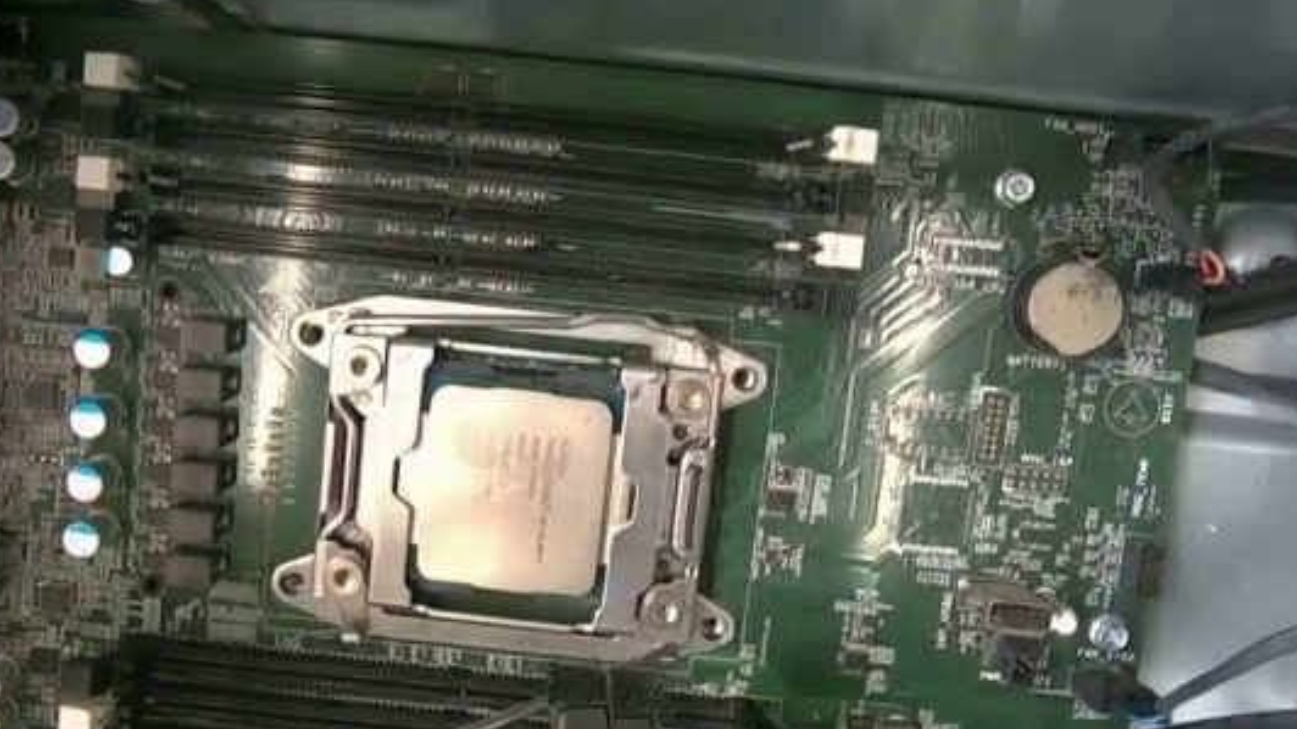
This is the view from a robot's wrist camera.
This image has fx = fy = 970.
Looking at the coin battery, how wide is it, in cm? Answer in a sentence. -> The real width of the coin battery is roughly 2.3 cm.
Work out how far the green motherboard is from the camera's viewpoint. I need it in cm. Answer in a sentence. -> The green motherboard has a depth from the camera of 21.2 cm.
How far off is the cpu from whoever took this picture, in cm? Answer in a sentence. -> The range from the camera to the cpu is 20.6 cm.
